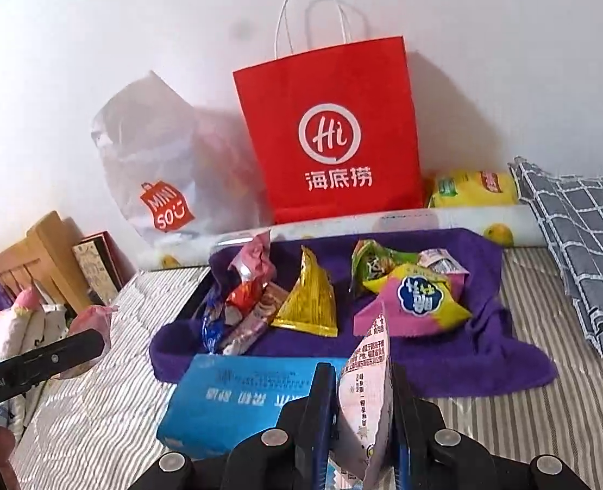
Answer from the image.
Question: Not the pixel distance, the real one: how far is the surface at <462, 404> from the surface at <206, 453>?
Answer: 7.8 inches

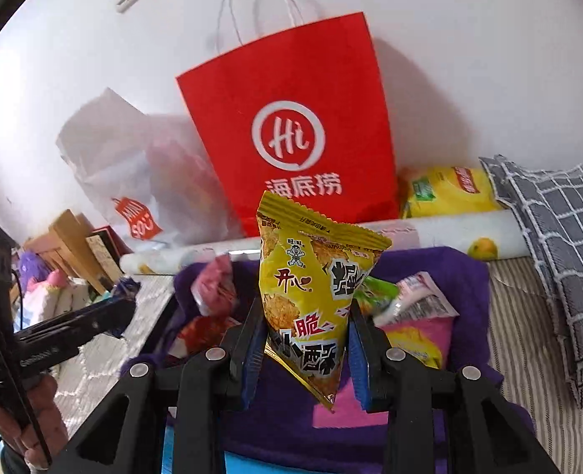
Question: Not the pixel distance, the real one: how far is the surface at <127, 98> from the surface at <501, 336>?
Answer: 26.4 inches

